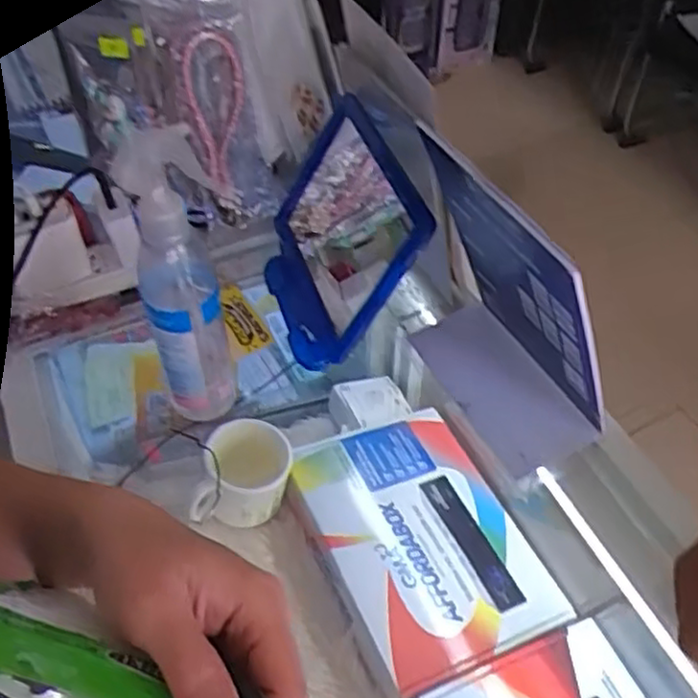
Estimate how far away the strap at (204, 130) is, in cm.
58.8
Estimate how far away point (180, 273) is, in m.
0.444
